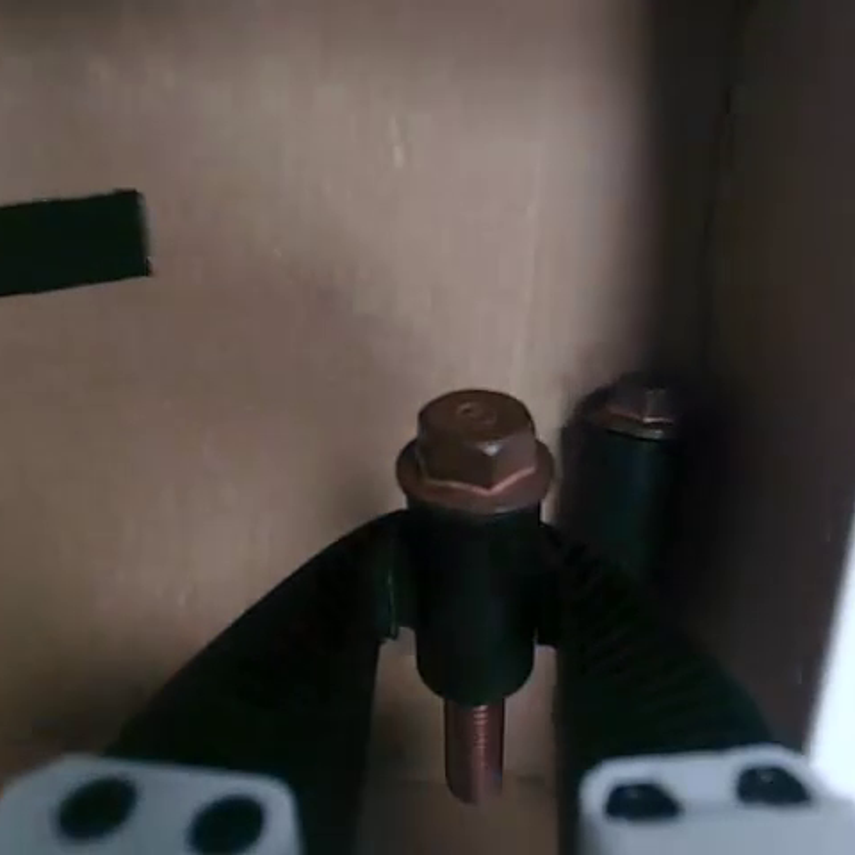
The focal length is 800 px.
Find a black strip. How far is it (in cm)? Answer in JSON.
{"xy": [25, 246], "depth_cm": 16.8}
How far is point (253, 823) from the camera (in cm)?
7.2
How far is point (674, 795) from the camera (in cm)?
7.8
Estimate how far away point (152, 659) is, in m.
0.177
